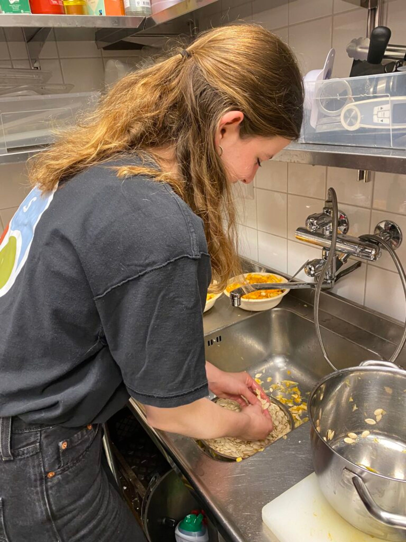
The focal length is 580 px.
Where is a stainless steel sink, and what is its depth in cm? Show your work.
Pixel: (281, 349)
Opposite edges: (207, 343), (380, 357)
Apparent size = sqrt((380 - 207)**2 + (357 - 343)**2) = 174 px
True size ~ 48.1 cm
Depth = focal length * true size / apparent size = 580 * 48.1 / 174 = 160.3 cm
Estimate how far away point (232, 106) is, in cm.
99.9
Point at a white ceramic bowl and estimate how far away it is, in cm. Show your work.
Pixel: (260, 302)
Opposite edges: (228, 297), (288, 291)
Apparent size = sqrt((288 - 228)**2 + (297 - 291)**2) = 60 px
True size ~ 16.8 cm
Depth = focal length * true size / apparent size = 580 * 16.8 / 60 = 162.4 cm
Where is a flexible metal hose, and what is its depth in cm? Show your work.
Pixel: (325, 267)
Opposite edges: (333, 190), (333, 370)
Apparent size = 370 - 190 = 180 px
True size ~ 42.2 cm
Depth = focal length * true size / apparent size = 580 * 42.2 / 180 = 136.0 cm
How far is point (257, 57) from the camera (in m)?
1.013
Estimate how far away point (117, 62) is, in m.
1.866
